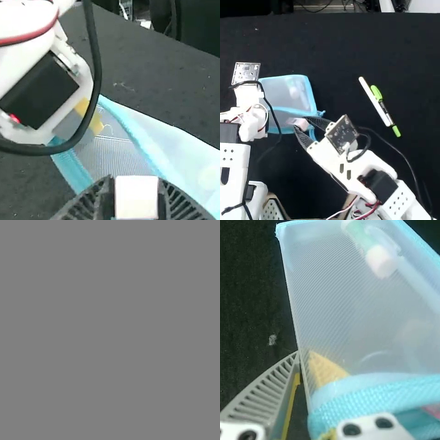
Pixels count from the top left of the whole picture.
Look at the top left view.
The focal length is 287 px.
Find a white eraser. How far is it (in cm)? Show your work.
Position in the image: (136, 198)
Edges: (136, 175), (136, 219)
Size in the image = 219 - 175 = 44 px
True size ≈ 2.0 cm
Distance from the camera = focal length × true size / size in the image = 287 × 2.0 / 44 = 13.0 cm
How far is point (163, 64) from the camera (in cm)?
44.7
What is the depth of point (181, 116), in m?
0.37
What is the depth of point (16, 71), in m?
0.14
